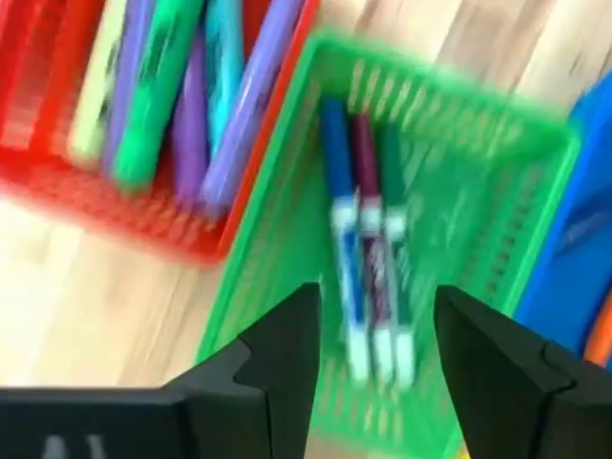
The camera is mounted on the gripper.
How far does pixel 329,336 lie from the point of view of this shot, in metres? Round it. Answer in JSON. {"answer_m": 0.22}
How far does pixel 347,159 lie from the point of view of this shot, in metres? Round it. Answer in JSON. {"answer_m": 0.20}
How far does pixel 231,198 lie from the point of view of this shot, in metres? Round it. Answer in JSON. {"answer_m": 0.18}
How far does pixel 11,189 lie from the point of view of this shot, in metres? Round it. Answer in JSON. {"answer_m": 0.18}
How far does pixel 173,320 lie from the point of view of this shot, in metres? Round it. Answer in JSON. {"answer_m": 0.23}
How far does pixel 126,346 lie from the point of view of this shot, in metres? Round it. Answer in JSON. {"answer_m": 0.24}
